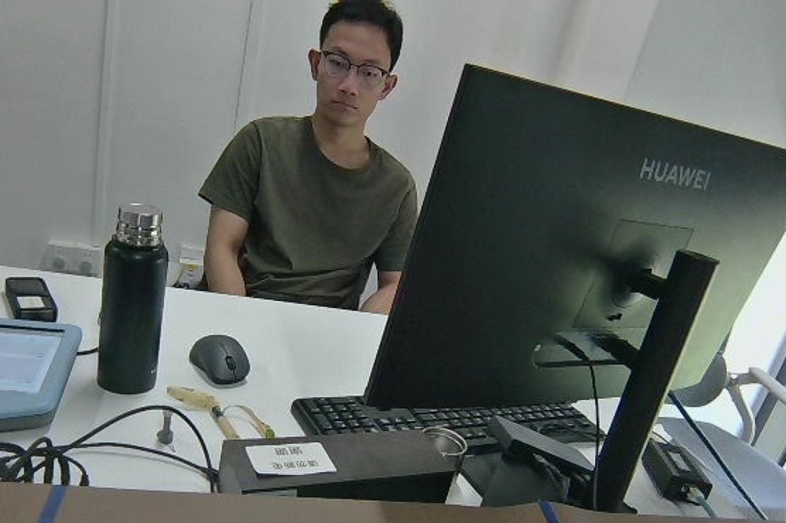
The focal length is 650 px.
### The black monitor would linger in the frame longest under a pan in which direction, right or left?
right

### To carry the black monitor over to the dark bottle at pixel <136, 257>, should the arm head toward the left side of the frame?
yes

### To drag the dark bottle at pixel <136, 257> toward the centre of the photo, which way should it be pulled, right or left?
right

